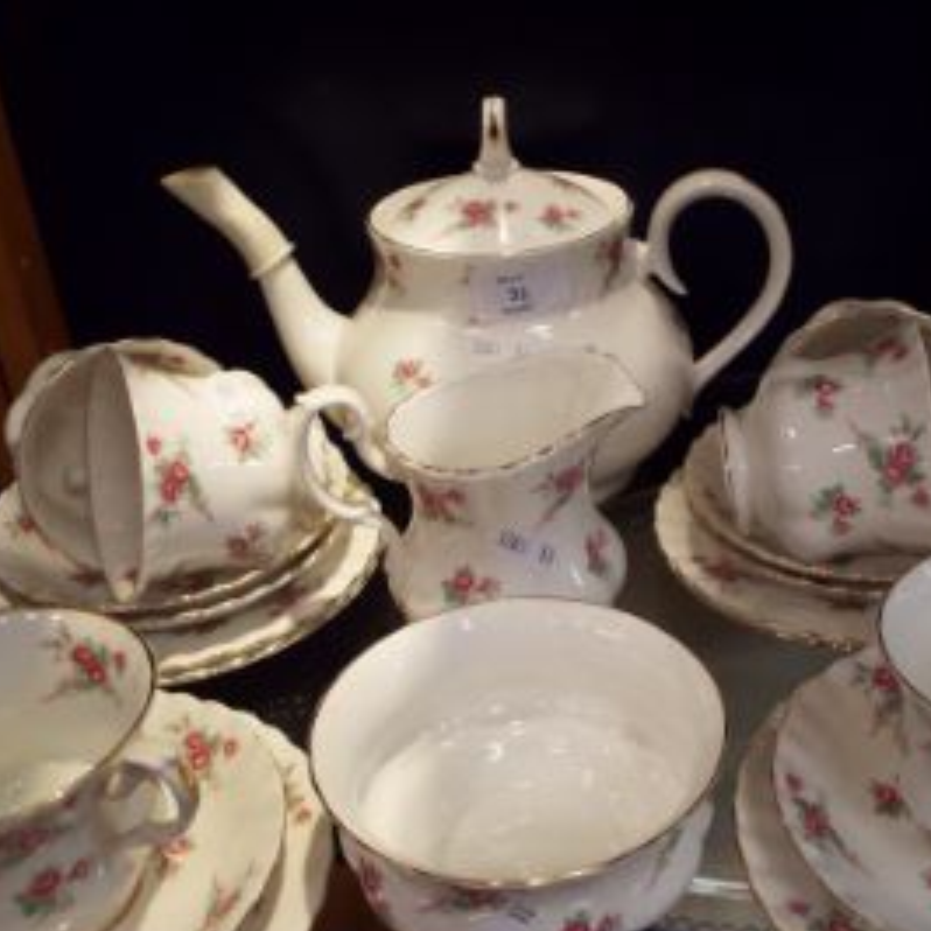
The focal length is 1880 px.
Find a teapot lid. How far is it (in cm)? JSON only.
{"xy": [498, 204], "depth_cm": 65.4}
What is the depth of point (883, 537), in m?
0.62
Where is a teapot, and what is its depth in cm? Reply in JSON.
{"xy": [505, 285], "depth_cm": 64.1}
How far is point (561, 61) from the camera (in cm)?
73.0
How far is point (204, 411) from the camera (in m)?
0.63
